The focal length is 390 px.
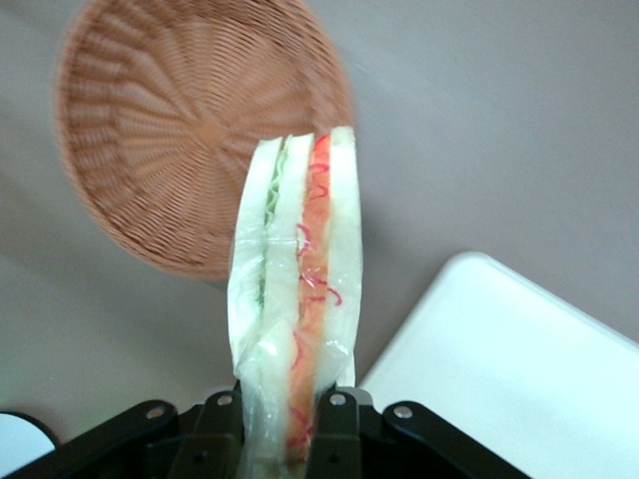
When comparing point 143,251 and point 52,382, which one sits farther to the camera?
point 52,382

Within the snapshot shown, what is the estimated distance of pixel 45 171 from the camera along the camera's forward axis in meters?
0.448

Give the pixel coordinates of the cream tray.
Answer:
(509, 369)

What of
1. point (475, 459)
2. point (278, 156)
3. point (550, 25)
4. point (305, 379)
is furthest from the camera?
point (550, 25)

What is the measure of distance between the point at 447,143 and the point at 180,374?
42.7 centimetres

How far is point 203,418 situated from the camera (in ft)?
0.354

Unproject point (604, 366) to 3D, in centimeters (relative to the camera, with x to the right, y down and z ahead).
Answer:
(31.6, 13.7, 43.1)

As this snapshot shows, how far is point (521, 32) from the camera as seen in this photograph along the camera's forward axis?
0.358 meters

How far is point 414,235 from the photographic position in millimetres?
418

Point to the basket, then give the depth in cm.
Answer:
(191, 129), 40.6 cm

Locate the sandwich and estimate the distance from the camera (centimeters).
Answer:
(295, 300), 14.3 centimeters

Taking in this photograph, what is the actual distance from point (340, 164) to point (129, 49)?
1.083ft

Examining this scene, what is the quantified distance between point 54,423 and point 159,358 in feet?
0.673

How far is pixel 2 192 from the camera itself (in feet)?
1.513

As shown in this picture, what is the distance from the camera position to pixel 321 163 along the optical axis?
178 millimetres

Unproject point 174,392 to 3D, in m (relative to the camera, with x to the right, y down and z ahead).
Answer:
(-0.195, 0.196, 0.509)

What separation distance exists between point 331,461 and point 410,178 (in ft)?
1.154

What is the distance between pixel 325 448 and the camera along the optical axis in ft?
0.291

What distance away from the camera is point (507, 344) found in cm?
43.7

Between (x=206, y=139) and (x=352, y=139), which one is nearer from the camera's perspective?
(x=352, y=139)
